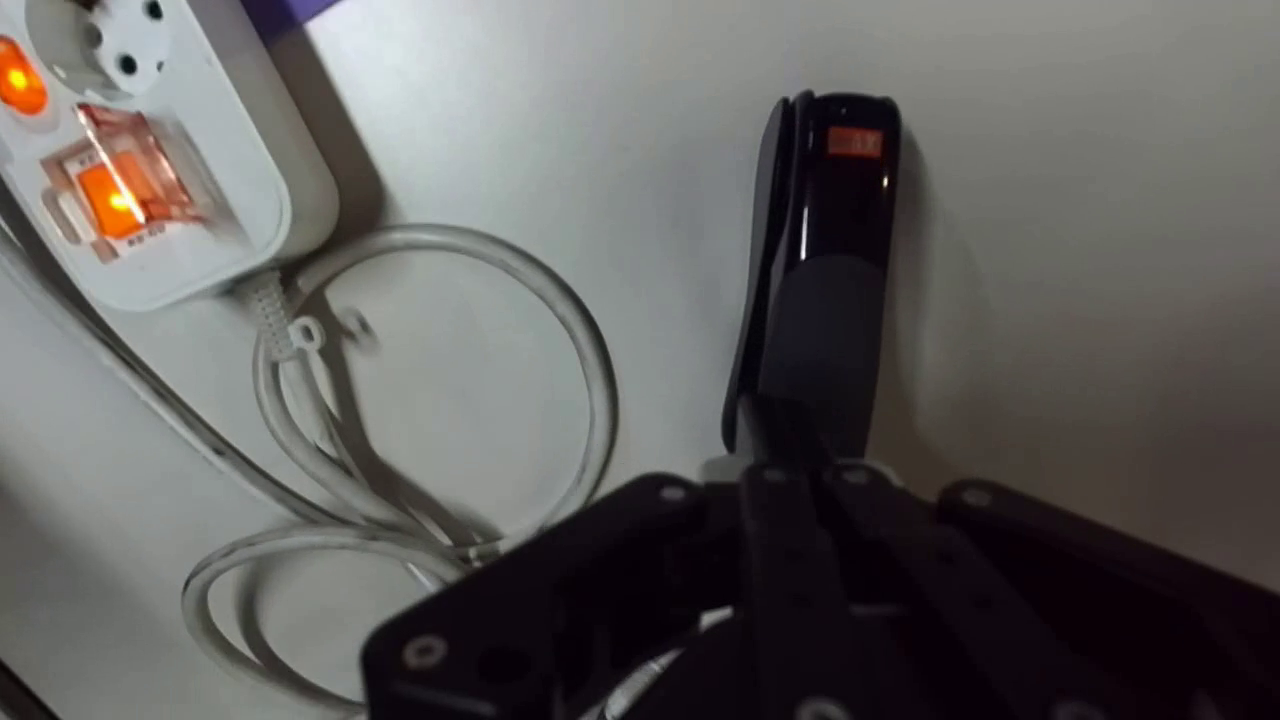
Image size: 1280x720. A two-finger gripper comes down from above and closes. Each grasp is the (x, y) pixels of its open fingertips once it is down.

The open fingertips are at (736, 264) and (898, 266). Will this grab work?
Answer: Yes

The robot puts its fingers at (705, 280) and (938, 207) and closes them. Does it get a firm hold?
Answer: Yes

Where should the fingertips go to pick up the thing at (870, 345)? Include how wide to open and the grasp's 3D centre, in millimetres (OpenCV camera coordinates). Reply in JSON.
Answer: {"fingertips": [[726, 259], [903, 278]], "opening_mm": 56, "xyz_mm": [54, -30, 231]}

